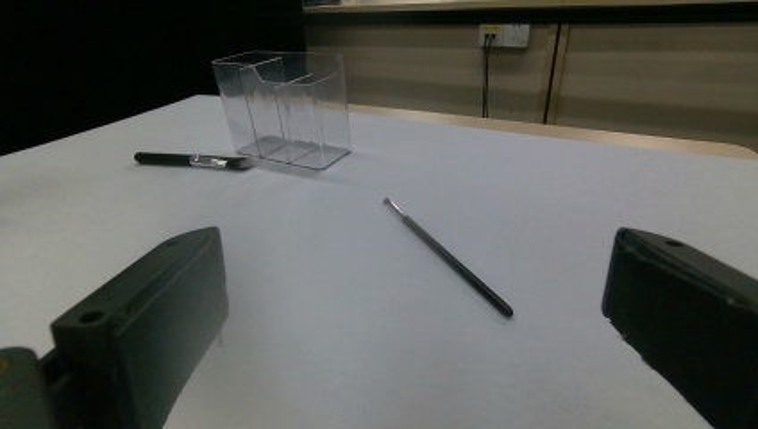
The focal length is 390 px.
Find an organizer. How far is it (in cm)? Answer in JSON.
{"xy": [279, 86], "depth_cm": 35.3}
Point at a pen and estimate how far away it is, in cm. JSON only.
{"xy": [501, 306], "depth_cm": 21.1}
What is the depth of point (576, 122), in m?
1.42
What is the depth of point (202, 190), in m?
0.37
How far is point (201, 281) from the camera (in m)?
0.08
